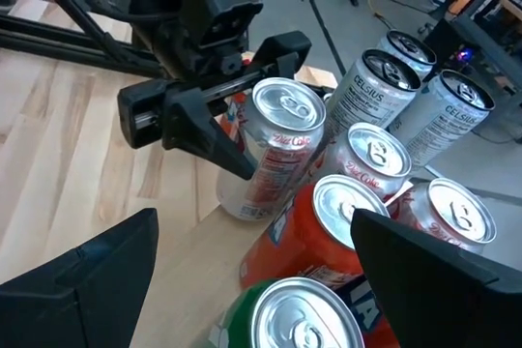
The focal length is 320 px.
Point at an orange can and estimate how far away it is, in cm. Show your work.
Pixel: (304, 247)
Edges: (278, 215), (355, 277)
Span in the image = √((355 − 278)² + (277 − 215)²) = 99 px
Real span ≈ 5.9 cm
Depth = focal length × real span / span in the image = 320 × 5.9 / 99 = 19.1 cm
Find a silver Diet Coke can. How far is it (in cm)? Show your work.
Pixel: (439, 208)
Edges: (404, 192), (495, 230)
Span in the image = √((495 − 404)² + (230 − 192)²) = 99 px
Real span ≈ 6.6 cm
Depth = focal length × real span / span in the image = 320 × 6.6 / 99 = 21.3 cm
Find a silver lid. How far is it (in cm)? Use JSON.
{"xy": [304, 318], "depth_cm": 13.6}
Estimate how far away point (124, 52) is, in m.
0.588
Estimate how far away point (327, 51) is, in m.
2.738
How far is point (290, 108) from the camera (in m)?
0.222
